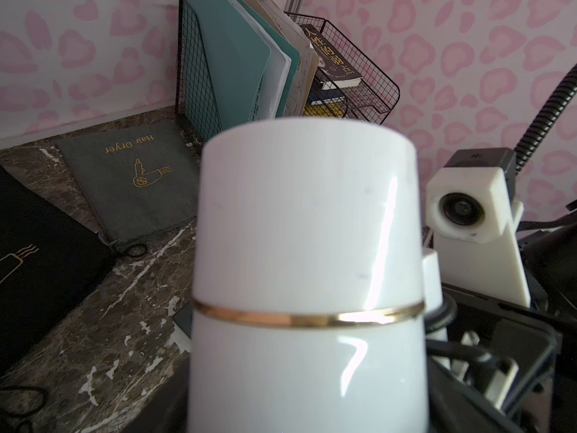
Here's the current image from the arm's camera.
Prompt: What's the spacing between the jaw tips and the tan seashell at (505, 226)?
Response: No tan seashell in view.

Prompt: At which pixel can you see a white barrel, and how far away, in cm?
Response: (305, 251), 6.0 cm

